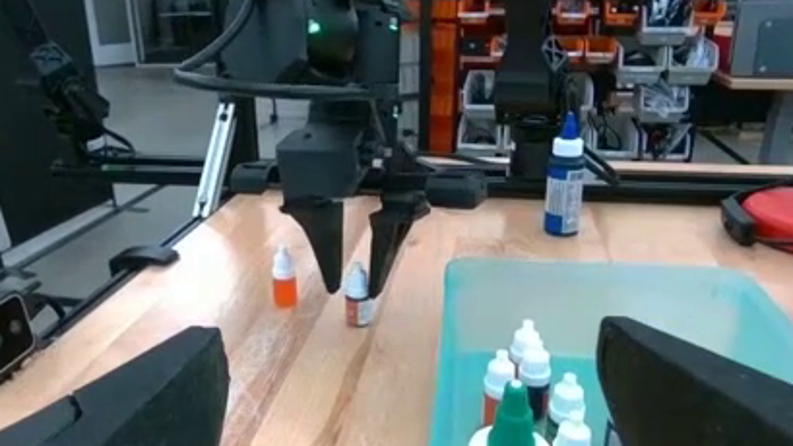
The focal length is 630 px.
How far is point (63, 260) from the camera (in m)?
2.68
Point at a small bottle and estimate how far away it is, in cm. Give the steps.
Position in the image: (567, 165)
Edges: (560, 236), (570, 112)
Apparent span = sqrt((570 - 560)^2 + (236 - 112)^2) = 124 px
True span: about 12.5 cm
Depth = focal length * true span / apparent span = 630 * 12.5 / 124 = 63.5 cm
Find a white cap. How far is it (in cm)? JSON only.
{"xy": [528, 336], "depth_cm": 36.0}
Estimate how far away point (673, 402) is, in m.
0.09
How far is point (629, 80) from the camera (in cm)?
202.3
